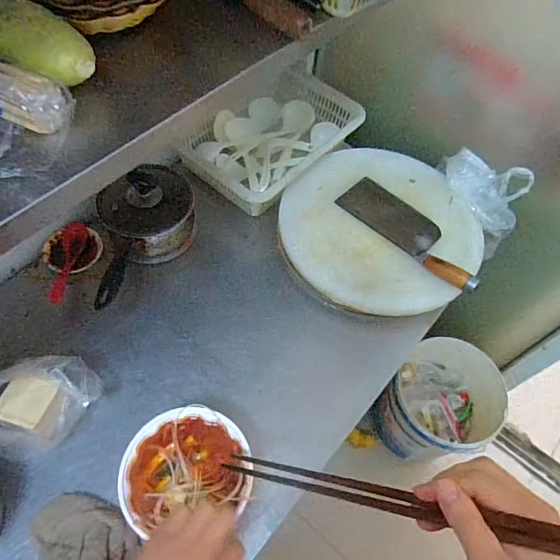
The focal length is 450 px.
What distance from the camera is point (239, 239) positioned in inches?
34.00

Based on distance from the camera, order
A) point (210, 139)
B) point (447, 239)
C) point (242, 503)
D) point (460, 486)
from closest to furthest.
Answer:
point (460, 486) < point (242, 503) < point (447, 239) < point (210, 139)

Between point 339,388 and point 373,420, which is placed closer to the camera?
point 339,388

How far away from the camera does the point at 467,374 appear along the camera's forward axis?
1.354m

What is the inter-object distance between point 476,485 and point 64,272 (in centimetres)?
70.1

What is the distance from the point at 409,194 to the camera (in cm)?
89.6

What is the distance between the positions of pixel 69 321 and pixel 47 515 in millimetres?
283

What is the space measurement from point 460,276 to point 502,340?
54.7cm

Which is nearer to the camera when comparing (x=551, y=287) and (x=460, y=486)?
(x=460, y=486)

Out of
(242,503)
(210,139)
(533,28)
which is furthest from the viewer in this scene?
(210,139)

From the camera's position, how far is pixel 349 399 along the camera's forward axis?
28.51 inches

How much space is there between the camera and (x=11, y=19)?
0.399 meters

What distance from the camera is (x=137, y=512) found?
1.789 feet

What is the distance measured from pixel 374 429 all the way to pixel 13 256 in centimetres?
114.0

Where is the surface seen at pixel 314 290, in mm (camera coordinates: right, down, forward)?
(62, 18, 801)

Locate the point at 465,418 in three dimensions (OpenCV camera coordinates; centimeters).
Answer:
(56.0, 41.9, 137.1)

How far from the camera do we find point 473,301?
116.4cm

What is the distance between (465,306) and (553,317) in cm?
19.7

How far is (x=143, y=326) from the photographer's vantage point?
2.448 ft

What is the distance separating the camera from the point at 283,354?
75.2cm

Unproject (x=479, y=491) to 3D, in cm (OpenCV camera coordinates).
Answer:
(14.4, 15.3, 32.8)

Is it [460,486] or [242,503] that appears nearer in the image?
[460,486]

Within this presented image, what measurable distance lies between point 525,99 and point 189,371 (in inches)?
29.35
